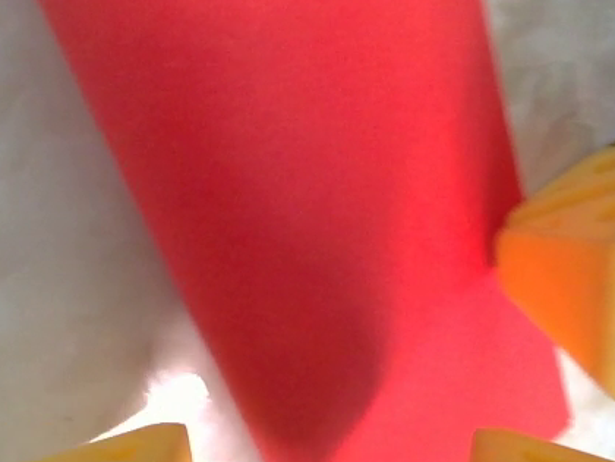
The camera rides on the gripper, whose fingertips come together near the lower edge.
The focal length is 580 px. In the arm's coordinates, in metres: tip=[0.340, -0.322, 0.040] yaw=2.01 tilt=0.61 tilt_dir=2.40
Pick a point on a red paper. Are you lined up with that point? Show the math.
Red paper: at (274, 46)
Going straight down, the gripper lands at: (262, 391)
Offset right in the image: about 0.003 m
Offset up in the image: about 0.065 m
Image right, in the arm's axes = (cos(yaw), sin(yaw)) = (cos(2.01), sin(2.01)) = (-0.425, 0.905)
Image up, in the arm's axes = (-sin(yaw), cos(yaw)) = (-0.905, -0.425)
Move = offset right * image right + offset up * image up = 0.003 * (-0.425, 0.905) + 0.065 * (-0.905, -0.425) = (-0.060, -0.025) m
New position = tip + move = (0.340, -0.322) + (-0.060, -0.025) = (0.280, -0.347) m
Distance to move = sqrt((-0.060)^2 + (-0.025)^2) = 0.065 m
Lined up (within 0.02 m)? 0.065 >= 0.02, so no
